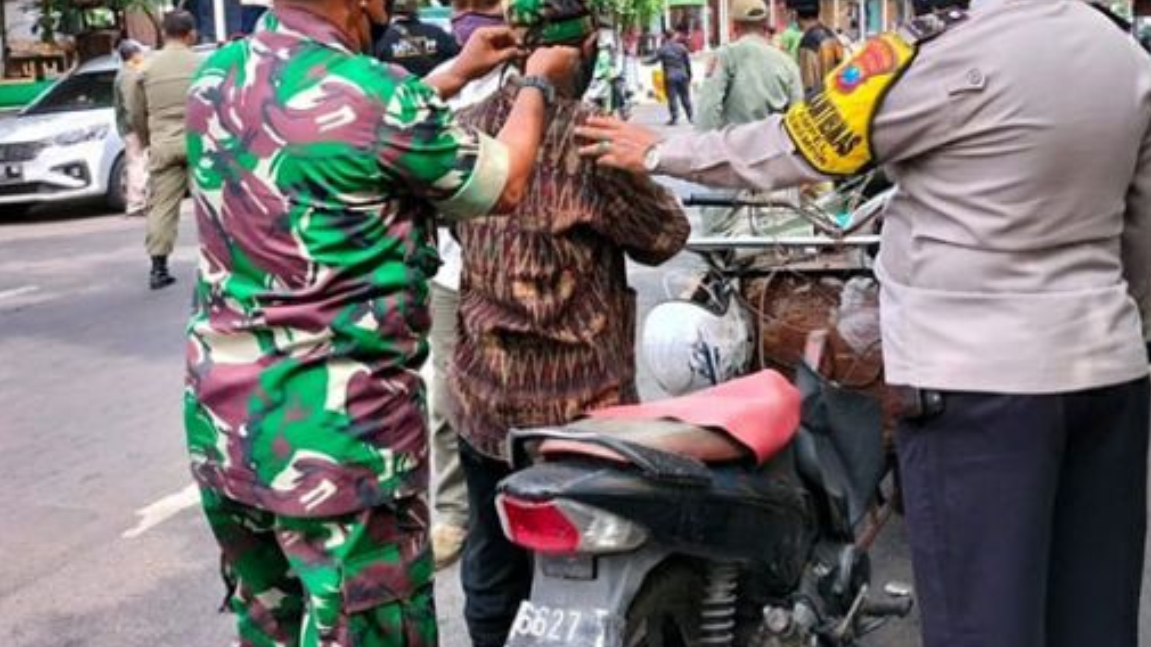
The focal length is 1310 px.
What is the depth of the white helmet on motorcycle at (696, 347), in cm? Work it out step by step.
Edges: (640, 347), (752, 347)
Real size ≈ 28.5 cm
Size in pixels = 752 - 640 = 112 px
Distance = focal length · real size / size in pixels = 1310 · 28.5 / 112 = 333.3 cm
